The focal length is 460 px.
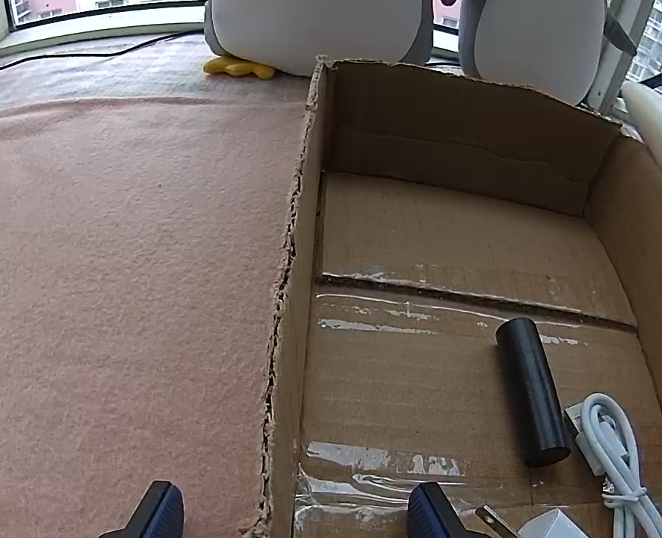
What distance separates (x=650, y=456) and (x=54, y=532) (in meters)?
0.215

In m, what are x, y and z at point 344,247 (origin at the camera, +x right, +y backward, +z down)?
(0.005, -0.190, -0.009)

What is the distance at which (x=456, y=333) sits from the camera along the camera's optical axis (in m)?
0.168

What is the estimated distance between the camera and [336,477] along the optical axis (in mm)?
123

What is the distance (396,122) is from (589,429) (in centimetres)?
15.9

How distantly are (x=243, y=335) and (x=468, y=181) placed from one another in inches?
5.70

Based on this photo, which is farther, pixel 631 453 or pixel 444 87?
pixel 444 87

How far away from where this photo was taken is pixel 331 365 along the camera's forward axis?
15.1cm

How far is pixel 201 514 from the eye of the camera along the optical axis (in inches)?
4.47

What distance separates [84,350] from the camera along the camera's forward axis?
0.484ft

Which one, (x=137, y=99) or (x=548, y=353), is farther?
(x=137, y=99)

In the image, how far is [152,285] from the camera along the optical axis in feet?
0.565

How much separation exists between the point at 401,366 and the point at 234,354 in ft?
0.190

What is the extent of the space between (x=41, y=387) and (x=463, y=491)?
0.479 ft

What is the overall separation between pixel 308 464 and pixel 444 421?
0.156ft

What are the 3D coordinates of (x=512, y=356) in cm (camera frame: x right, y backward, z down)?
(6.5, -15.3, 2.8)

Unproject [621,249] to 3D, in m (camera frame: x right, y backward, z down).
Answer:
(0.152, -0.208, -0.018)

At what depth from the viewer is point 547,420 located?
0.431ft

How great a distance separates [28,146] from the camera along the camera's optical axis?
247 millimetres

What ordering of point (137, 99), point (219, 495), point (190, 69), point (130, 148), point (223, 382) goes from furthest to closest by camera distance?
point (190, 69), point (137, 99), point (130, 148), point (223, 382), point (219, 495)

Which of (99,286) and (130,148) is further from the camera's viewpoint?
(130,148)

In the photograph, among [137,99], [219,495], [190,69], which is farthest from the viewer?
[190,69]

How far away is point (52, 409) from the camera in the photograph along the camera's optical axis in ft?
0.424
